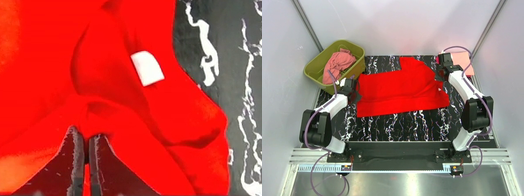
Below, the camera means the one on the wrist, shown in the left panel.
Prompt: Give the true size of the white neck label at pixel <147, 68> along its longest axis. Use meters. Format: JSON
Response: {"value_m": 0.026}

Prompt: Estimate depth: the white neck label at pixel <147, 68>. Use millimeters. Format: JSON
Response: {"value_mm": 263}

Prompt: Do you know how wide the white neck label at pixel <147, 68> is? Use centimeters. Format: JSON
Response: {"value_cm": 1.7}

